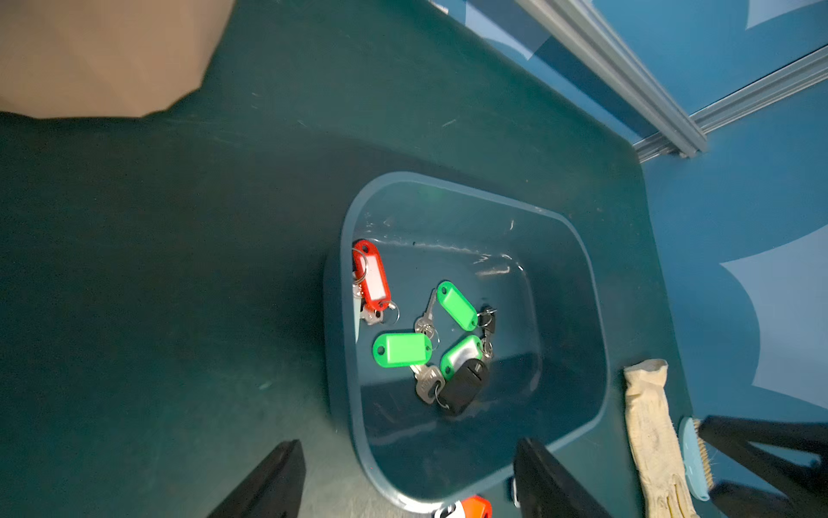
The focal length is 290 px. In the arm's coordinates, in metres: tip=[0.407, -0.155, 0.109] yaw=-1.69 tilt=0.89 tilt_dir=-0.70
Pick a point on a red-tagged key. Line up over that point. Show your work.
Red-tagged key: pixel (375, 285)
Spot straight below the gripper: (325, 397)
Gap right in the picture ≈ 0.029 m
Gap up in the picture ≈ 0.064 m
Picture right, in the arm's axes = (cos(yaw), sin(yaw)) = (cos(-1.69), sin(-1.69)) = (-0.119, -0.993)
Picture up, in the arm's axes = (-sin(yaw), cos(yaw)) = (0.993, -0.119)
Move = gap right × picture right + gap up × picture up = 0.029 × (-0.119, -0.993) + 0.064 × (0.993, -0.119) = (0.060, -0.036) m
Target = tip + move = (0.407, -0.155) + (0.060, -0.036) = (0.467, -0.191) m
Distance to move = √(0.060² + (-0.036)²) = 0.070 m
Lined up before the move (within 0.02 m)? 0.070 ≥ 0.02, so no
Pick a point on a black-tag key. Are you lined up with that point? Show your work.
Black-tag key: pixel (461, 389)
Spot straight below the gripper: (325, 397)
Gap right in the picture ≈ 0.103 m
Gap up in the picture ≈ -0.004 m
Picture right, in the arm's axes = (cos(yaw), sin(yaw)) = (cos(-1.69), sin(-1.69)) = (-0.119, -0.993)
Picture up, in the arm's axes = (-sin(yaw), cos(yaw)) = (0.993, -0.119)
Move = gap right × picture right + gap up × picture up = 0.103 × (-0.119, -0.993) + (-0.004) × (0.993, -0.119) = (-0.016, -0.102) m
Target = tip + move = (0.407, -0.155) + (-0.016, -0.102) = (0.391, -0.257) m
Distance to move = √((-0.016)² + (-0.102)²) = 0.103 m
Lined up (within 0.02 m)? 0.103 ≥ 0.02, so no
